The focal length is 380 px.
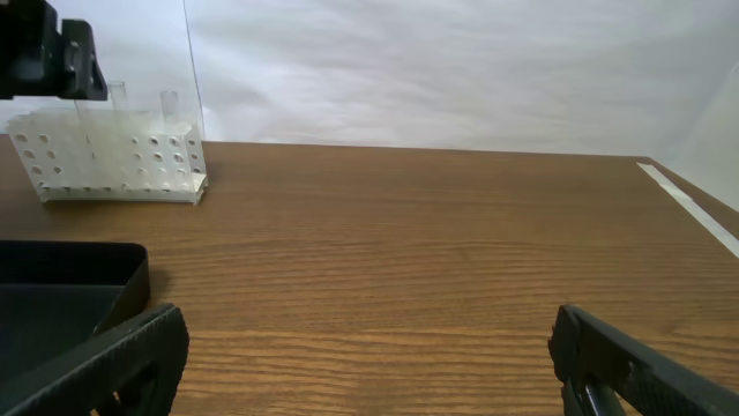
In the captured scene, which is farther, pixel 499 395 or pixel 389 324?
pixel 389 324

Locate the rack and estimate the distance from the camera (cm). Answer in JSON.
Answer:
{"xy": [110, 163], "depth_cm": 42.4}

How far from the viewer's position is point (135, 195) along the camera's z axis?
447 millimetres

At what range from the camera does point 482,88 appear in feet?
1.949

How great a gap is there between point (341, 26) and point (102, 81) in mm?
311

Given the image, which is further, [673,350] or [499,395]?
[673,350]

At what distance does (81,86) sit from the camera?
11.85 inches

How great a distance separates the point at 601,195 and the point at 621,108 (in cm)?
19.2

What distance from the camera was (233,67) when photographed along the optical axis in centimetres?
55.1

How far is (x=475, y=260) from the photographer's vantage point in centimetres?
39.9

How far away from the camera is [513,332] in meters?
0.320

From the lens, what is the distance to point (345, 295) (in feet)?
1.129

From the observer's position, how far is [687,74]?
0.601 m

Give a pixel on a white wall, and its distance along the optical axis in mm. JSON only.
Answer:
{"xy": [462, 69], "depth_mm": 576}

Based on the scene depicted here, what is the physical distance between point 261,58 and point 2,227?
1.194 feet

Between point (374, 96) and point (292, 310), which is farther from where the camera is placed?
point (374, 96)

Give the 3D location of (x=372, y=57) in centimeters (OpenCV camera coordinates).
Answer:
(0.4, -23.0, 55.8)

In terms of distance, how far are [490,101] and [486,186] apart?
0.515 feet

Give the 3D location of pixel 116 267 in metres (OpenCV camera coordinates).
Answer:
(-0.216, 0.047, 0.318)
